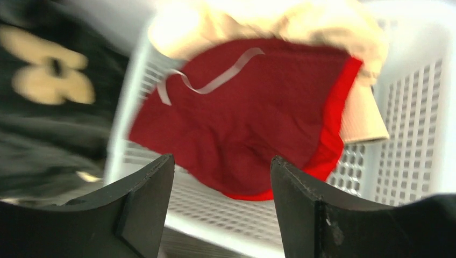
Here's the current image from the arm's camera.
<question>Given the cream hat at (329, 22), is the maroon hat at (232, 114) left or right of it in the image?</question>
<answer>left</answer>
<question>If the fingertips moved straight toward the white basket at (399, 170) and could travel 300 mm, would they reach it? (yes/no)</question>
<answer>yes</answer>
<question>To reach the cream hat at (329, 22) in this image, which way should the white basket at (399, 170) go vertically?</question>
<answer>up</answer>
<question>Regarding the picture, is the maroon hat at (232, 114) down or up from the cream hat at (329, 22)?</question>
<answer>down</answer>
